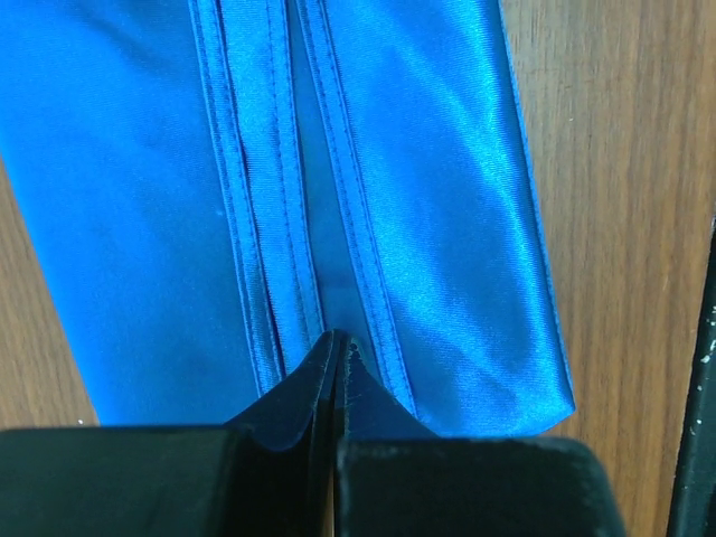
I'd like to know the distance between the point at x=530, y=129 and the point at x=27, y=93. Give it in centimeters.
~16.0 centimeters
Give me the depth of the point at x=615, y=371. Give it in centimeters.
~16.4 centimeters
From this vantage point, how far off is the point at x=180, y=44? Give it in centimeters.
~13.1 centimeters
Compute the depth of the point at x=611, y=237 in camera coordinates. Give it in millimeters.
~153 millimeters
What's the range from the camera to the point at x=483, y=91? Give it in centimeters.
~13.6 centimeters
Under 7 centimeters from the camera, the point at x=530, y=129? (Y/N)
N
